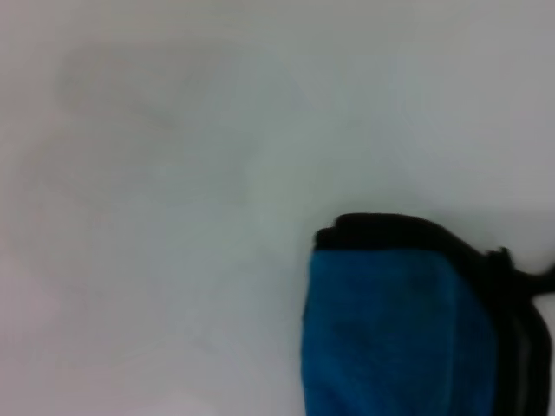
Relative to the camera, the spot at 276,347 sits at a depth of 21.1 centimeters.
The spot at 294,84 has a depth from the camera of 25.0 centimeters.
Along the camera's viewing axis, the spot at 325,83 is 25.1 centimeters out.
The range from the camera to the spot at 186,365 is 20.8 centimeters.
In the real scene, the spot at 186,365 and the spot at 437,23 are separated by 20.0 centimeters, point to point.
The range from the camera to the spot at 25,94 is 24.5 centimeters.
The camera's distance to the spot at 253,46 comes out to 25.7 centimeters.
